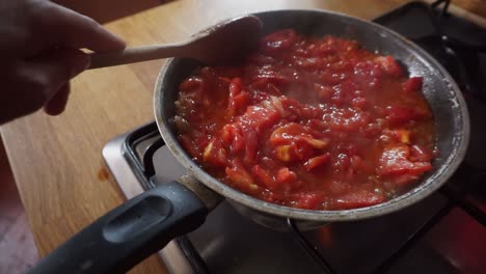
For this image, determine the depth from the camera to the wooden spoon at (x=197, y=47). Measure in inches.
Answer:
20.7
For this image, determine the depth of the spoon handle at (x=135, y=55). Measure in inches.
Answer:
17.9
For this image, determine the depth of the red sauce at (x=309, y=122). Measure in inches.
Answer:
20.6
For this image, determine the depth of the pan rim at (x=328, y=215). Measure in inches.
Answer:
16.4
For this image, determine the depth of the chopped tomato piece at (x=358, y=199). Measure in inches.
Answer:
18.3
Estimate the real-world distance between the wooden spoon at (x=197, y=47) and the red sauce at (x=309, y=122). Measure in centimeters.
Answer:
12.4
